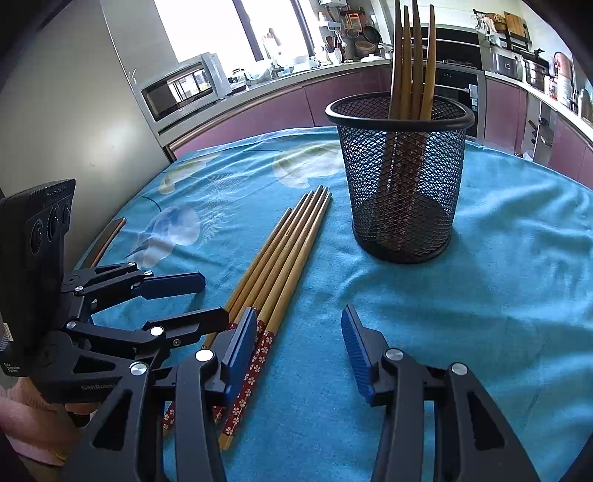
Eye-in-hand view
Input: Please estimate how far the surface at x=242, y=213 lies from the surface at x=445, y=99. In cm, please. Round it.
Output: 22 centimetres.
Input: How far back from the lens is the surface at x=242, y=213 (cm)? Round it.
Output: 24 centimetres.
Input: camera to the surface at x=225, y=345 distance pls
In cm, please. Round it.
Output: 8 centimetres.
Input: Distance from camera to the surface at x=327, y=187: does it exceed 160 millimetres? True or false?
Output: True.
